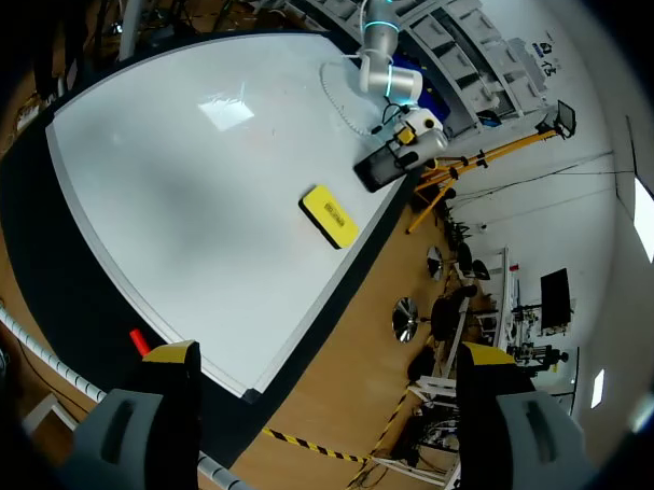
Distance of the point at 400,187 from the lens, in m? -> 0.58 m
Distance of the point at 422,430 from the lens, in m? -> 1.56 m
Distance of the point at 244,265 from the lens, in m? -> 0.29 m
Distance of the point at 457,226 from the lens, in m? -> 2.57 m
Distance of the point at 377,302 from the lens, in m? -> 1.56 m
